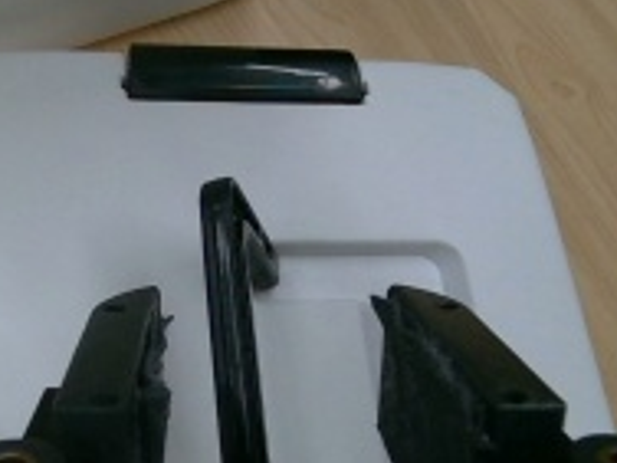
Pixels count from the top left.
quick check: pixel <543, 18> or pixel <175, 330> closer to cam? -> pixel <175, 330>
Okay, pixel <44, 254> versus pixel <178, 103>: which one's closer to the camera? -> pixel <44, 254>
Which sits in front relative to the camera, pixel <520, 77> or pixel <484, 96>? -> pixel <484, 96>
i need the depth for pixel <264, 208>
Answer in mm. A rough figure will do. Just the number. -> 192
Now find how far pixel <175, 330> is from pixel <264, 208>. Answer in mm. A rough figure will do. Just the number. -> 42
What's the 3D distance pixel <543, 18> to pixel <44, 254>? Answer in mm. A rough figure will do. Just the number. -> 219
Tell me the distance between pixel <520, 77> and pixel <484, 96>. Answer in mm. A rough figure will do. Just the number. -> 58
